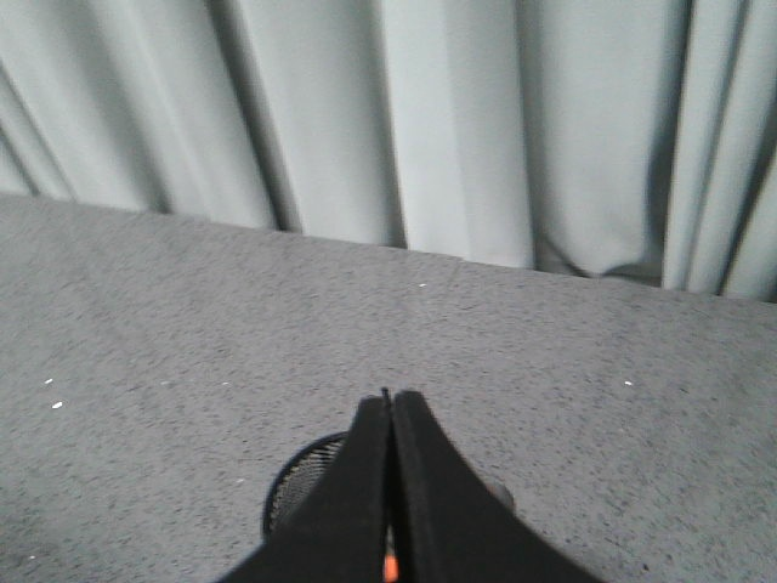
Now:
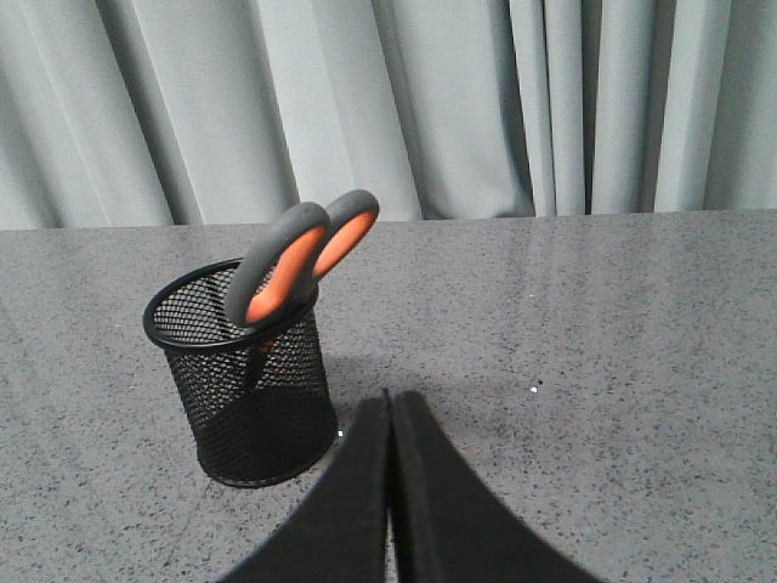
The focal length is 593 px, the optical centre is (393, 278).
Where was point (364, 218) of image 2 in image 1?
hidden
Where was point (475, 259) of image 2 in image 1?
[591, 351]
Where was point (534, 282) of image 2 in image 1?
[655, 405]
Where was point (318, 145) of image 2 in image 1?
[432, 181]
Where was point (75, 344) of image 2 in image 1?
[190, 402]
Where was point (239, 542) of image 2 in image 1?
out of view
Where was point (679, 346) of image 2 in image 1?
out of view
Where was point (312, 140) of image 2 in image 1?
[426, 175]
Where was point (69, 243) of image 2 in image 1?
[175, 239]
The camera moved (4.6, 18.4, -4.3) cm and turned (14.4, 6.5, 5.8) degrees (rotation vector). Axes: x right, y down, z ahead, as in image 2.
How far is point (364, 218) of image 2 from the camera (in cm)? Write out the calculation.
Match in image 1: hidden, so can't triangulate
Depth by eye ~ 25.3 cm
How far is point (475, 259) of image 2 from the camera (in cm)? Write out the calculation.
Match in image 1: (591, 351)
Lens distortion: small
Corrected for the turn = (591, 351) rotated by (-14.4, -6.5, -5.8) degrees = (542, 487)
Parallax in y = 487 - 259 = 228 px
Pixels from centre = 487 - 278 = 209 px
Depth = (focal length * move down - pixels from centre * move ahead) / parallax = (593 * 18.4 - 209 * (-4.3)) / 228 = (10911.2 - (-898.7)) / 228 = 11809.9 / 228 = 51.8 cm
